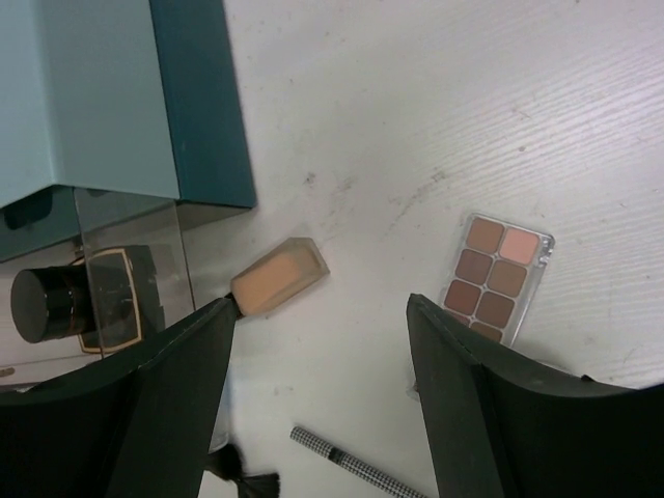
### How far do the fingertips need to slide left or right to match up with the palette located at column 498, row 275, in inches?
4.2 inches right

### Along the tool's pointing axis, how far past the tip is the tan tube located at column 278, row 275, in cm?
roughly 9.4 centimeters

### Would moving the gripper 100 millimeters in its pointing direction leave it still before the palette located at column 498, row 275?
no

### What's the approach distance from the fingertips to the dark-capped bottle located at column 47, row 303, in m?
roughly 0.046 meters

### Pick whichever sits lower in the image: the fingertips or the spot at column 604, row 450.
the spot at column 604, row 450

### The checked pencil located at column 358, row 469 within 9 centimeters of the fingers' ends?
no

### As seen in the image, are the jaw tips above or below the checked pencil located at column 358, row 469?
above

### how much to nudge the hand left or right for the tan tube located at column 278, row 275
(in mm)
34 millimeters left

